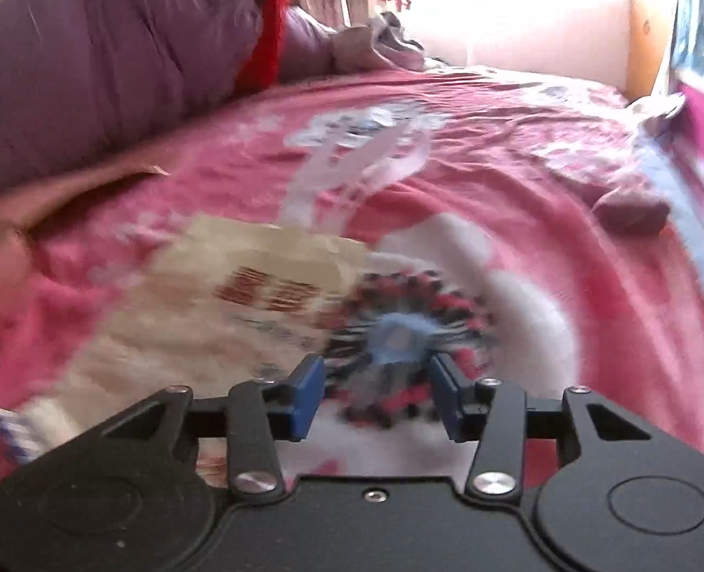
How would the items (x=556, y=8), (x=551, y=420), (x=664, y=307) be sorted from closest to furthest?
(x=551, y=420)
(x=664, y=307)
(x=556, y=8)

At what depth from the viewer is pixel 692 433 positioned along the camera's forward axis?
0.444 ft

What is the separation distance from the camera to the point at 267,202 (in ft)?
1.237

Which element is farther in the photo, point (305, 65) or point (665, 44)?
point (665, 44)

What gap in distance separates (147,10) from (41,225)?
425 mm

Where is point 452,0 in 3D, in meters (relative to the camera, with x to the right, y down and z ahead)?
(0.745, -2.193, 2.461)

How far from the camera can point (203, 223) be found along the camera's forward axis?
324 mm

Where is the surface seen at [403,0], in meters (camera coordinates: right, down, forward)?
(0.365, -2.191, 2.510)

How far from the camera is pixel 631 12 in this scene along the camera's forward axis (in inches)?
78.12

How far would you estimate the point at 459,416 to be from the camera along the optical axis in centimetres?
9.3

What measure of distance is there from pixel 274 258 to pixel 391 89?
23.76 inches

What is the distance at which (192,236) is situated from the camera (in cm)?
31.2

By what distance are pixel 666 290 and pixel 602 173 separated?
0.149m

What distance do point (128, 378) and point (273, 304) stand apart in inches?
4.16

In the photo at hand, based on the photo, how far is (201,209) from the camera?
388mm

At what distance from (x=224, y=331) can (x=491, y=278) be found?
165 millimetres

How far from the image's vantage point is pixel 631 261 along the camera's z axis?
249 mm

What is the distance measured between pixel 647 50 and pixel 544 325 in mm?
2996

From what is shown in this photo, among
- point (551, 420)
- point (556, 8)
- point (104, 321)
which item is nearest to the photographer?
point (551, 420)

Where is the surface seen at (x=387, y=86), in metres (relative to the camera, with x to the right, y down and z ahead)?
(0.069, -0.411, 0.757)

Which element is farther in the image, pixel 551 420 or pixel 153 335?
pixel 153 335

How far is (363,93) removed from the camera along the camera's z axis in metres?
0.715
